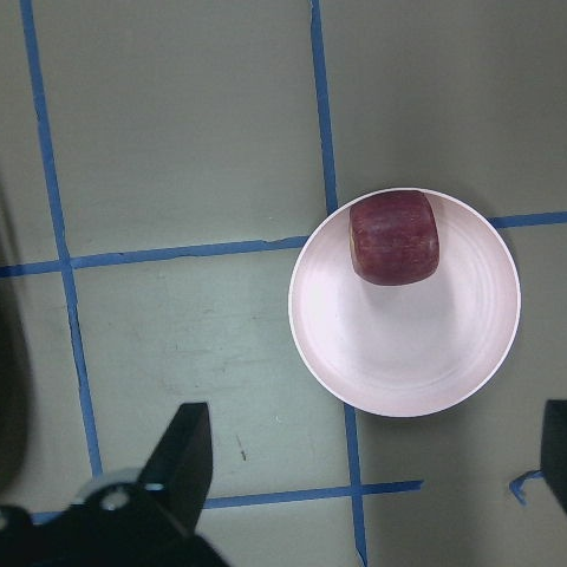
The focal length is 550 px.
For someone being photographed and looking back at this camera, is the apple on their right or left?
Left.

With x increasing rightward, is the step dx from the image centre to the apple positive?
Yes.

